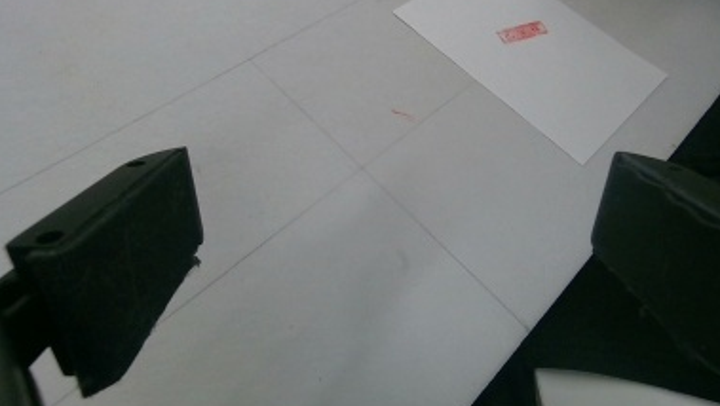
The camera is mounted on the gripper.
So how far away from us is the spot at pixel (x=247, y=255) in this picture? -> 181 millimeters.
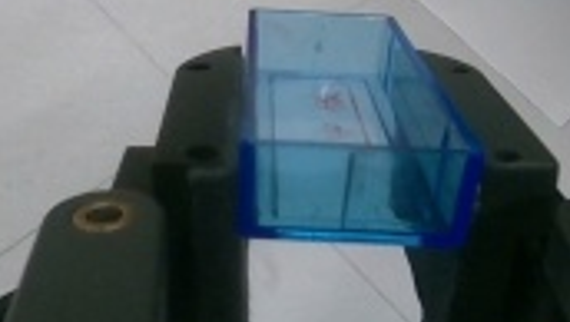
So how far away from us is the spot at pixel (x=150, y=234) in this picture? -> 77 millimeters.
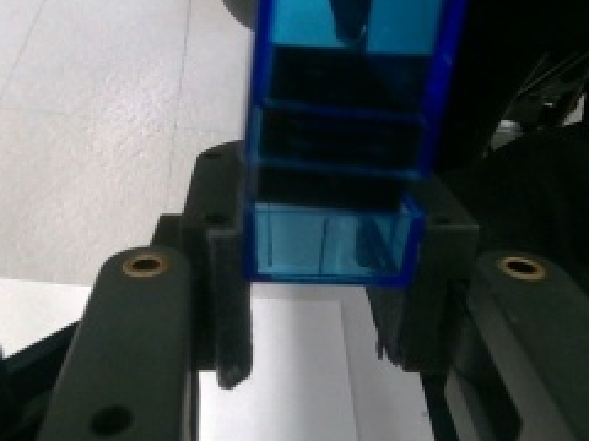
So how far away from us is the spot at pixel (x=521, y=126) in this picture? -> 970 millimeters.
